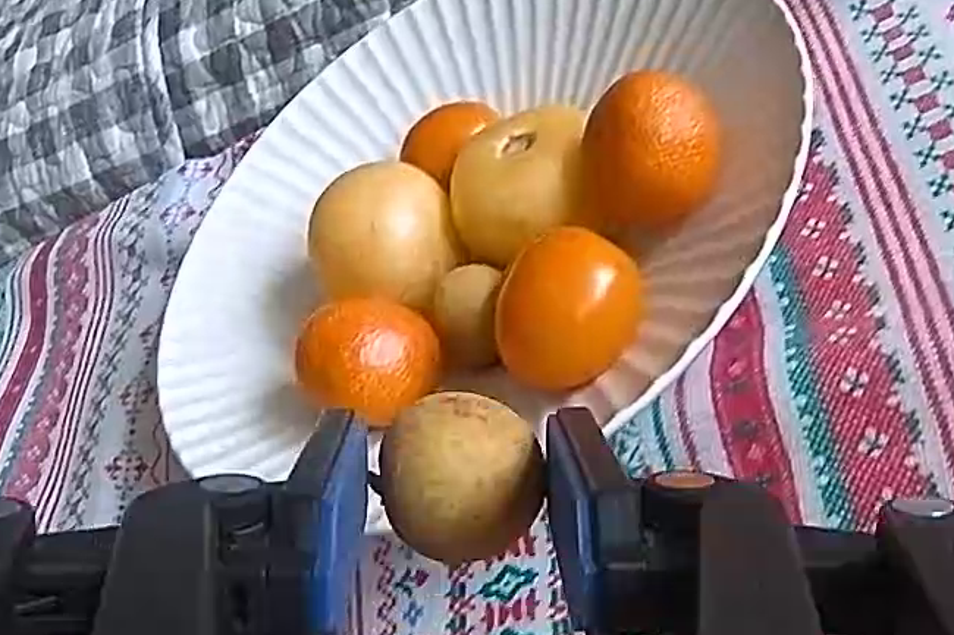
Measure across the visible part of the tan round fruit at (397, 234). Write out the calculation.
Physical size ≈ 4.2 cm
Edges: (310, 221), (457, 243)
Size in pixels = √((457 − 310)² + (243 − 221)²) = 149 px
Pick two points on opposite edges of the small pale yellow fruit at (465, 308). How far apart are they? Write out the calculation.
Physical size ≈ 2.8 cm
Edges: (460, 370), (469, 265)
Size in pixels = √((469 − 460)² + (370 − 265)²) = 105 px
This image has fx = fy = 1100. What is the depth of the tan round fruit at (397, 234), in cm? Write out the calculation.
Distance from the camera = focal length × physical size ÷ size in pixels = 1100 × 4.2 ÷ 149 = 31.0 cm
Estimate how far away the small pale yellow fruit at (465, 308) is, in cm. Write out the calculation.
Distance from the camera = focal length × physical size ÷ size in pixels = 1100 × 2.8 ÷ 105 = 29.3 cm
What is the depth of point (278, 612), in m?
0.098
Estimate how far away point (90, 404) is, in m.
0.402
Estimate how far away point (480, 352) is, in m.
0.288
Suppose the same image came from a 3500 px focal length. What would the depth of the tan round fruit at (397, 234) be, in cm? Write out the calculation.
Distance from the camera = focal length × physical size ÷ size in pixels = 3500 × 4.2 ÷ 149 = 98.7 cm
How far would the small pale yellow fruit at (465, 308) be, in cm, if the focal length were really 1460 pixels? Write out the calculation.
Distance from the camera = focal length × physical size ÷ size in pixels = 1460 × 2.8 ÷ 105 = 38.9 cm
